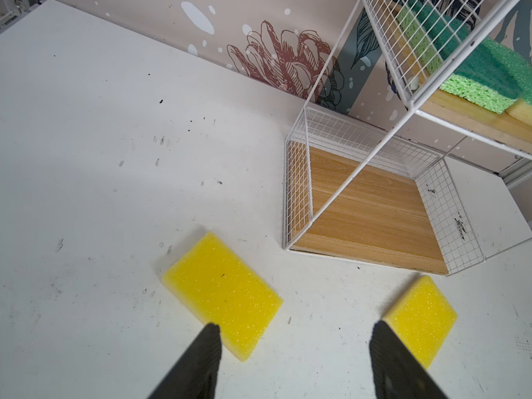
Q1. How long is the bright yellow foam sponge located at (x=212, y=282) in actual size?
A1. roughly 4.5 inches

